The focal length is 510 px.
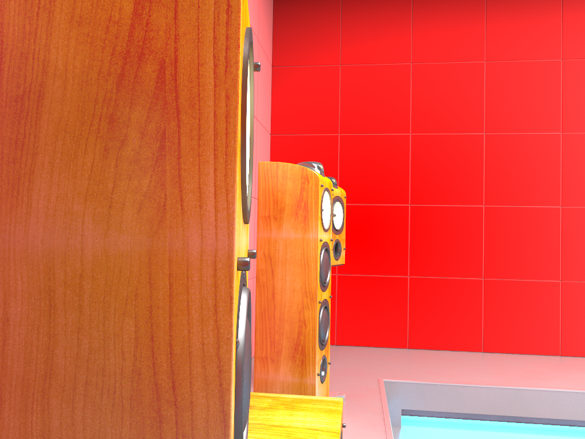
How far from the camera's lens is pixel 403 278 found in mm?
3535

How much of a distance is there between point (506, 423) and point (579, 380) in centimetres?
47

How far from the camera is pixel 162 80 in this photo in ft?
1.08

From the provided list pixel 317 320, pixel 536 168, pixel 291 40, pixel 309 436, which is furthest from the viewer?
pixel 291 40

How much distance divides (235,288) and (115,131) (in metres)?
0.13

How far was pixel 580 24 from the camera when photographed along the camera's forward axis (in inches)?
135

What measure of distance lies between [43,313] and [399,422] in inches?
107

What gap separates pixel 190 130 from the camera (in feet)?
1.08

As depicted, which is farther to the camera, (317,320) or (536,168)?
(536,168)

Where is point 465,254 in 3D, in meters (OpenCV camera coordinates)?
(1.19, 0.24, 3.48)

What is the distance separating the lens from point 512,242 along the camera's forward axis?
345 centimetres

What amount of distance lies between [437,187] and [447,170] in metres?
0.13

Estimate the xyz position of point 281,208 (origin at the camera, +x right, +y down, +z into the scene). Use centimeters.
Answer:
(-4, -4, 179)

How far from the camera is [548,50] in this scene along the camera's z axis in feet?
11.3

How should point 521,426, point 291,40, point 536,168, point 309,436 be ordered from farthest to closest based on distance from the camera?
point 291,40 → point 536,168 → point 521,426 → point 309,436

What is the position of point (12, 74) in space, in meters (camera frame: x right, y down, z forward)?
(-0.18, -0.09, 0.33)

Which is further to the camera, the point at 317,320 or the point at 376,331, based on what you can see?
the point at 376,331

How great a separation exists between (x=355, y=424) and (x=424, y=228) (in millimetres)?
1757

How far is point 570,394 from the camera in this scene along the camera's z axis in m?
2.63

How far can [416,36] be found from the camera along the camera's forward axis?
11.7ft

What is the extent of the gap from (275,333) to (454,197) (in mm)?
2158

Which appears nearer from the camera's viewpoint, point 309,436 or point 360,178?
point 309,436

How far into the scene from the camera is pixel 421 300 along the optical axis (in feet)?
11.5
